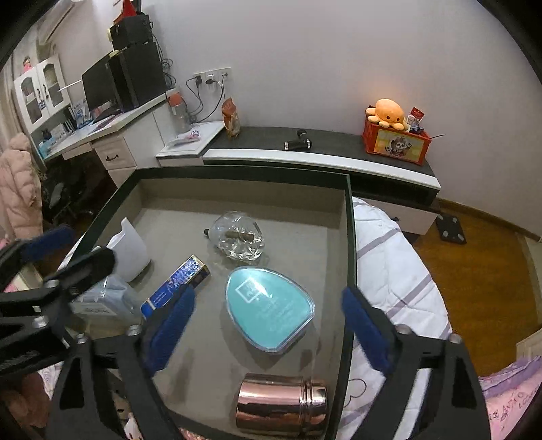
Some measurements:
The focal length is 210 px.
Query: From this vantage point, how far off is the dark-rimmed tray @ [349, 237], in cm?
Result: 16.1
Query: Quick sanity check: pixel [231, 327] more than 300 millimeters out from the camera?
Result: Nope
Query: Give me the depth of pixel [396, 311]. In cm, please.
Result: 15.4
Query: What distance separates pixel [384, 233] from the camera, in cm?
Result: 20.9
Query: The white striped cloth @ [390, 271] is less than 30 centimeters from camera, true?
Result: Yep
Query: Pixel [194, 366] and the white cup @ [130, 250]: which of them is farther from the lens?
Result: white cup @ [130, 250]
